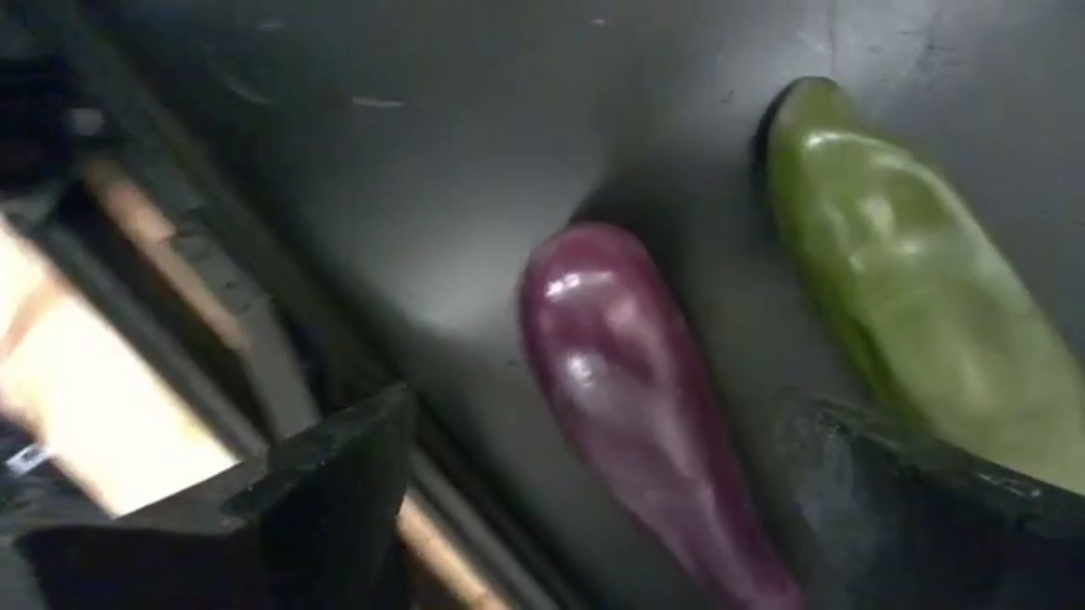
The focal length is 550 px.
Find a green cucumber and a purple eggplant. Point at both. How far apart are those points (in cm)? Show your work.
Green cucumber: pixel (897, 290), depth ≈ 11.6 cm
Purple eggplant: pixel (628, 407), depth ≈ 13.6 cm
Offset across the image ≈ 6.2 cm
Depth offset = 13.6 - 11.6 = 2.0 cm
Straight-line distance = √(offset across the image² + depth offset²) = √(6.2² + 2.0²) = 6.5 cm
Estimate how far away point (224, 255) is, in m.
0.17
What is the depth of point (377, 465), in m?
0.09
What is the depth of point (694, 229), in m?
0.15
